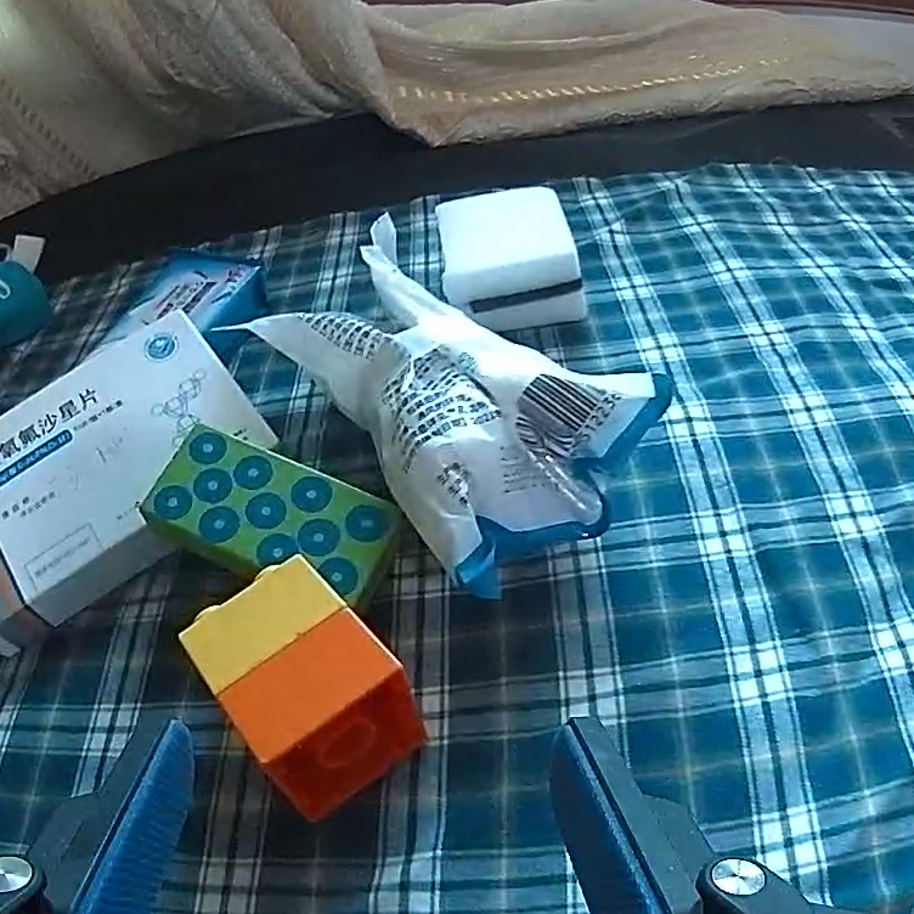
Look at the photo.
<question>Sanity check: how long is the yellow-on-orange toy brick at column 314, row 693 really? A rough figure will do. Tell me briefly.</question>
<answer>Approximately 5cm.</answer>
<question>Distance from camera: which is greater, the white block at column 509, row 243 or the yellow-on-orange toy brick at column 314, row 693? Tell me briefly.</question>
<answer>The white block sits farther back.</answer>
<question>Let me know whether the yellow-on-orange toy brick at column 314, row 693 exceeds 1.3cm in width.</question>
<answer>yes</answer>
